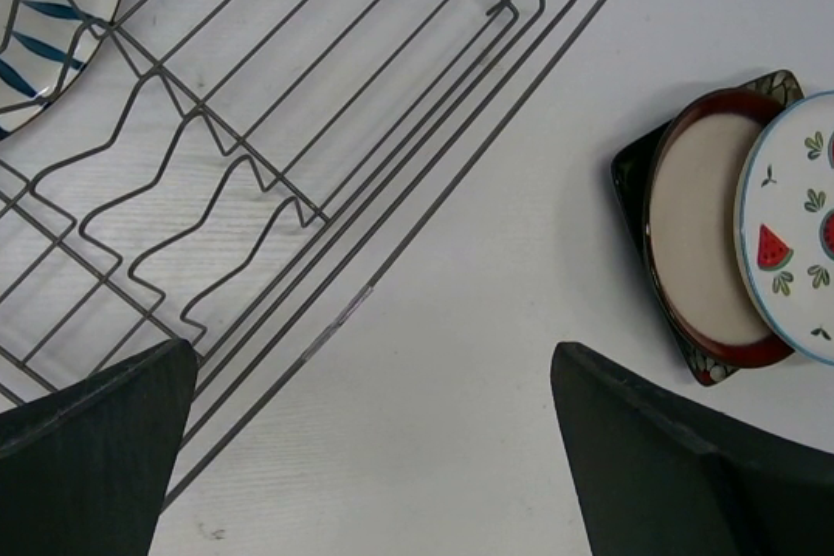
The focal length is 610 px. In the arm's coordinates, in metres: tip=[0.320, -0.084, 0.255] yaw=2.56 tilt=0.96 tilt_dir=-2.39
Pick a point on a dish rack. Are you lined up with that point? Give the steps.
Dish rack: pixel (313, 64)
Where the gripper would land if it went straight down: (266, 322)
Gap right in the picture ≈ 0.027 m
Gap up in the picture ≈ 0.161 m
Picture right, in the arm's axes = (cos(yaw), sin(yaw)) = (cos(2.56), sin(2.56)) = (-0.836, 0.549)
Picture up, in the arm's axes = (-sin(yaw), cos(yaw)) = (-0.549, -0.836)
Move = gap right × picture right + gap up × picture up = 0.027 × (-0.836, 0.549) + 0.161 × (-0.549, -0.836) = (-0.111, -0.120) m
Goal = tip + move = (0.320, -0.084) + (-0.111, -0.120) = (0.209, -0.204) m
Distance to move = √((-0.111)² + (-0.120)²) = 0.163 m
Lined up (within 0.02 m)? 0.163 ≥ 0.02, so no
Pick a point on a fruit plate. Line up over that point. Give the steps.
Fruit plate: pixel (816, 202)
Where the gripper would land if it went straight down: (266, 322)
Gap right in the picture ≈ 0.399 m
Gap up in the picture ≈ 0.088 m
Picture right, in the arm's axes = (cos(yaw), sin(yaw)) = (cos(2.56), sin(2.56)) = (-0.836, 0.549)
Picture up, in the arm's axes = (-sin(yaw), cos(yaw)) = (-0.549, -0.836)
Move = gap right × picture right + gap up × picture up = 0.399 × (-0.836, 0.549) + 0.088 × (-0.549, -0.836) = (-0.382, 0.145) m
Goal = tip + move = (0.320, -0.084) + (-0.382, 0.145) = (-0.062, 0.061) m
Distance to move = √((-0.382)² + 0.145²) = 0.409 m
Lined up already (within 0.02 m)? 0.409 ≥ 0.02, so no
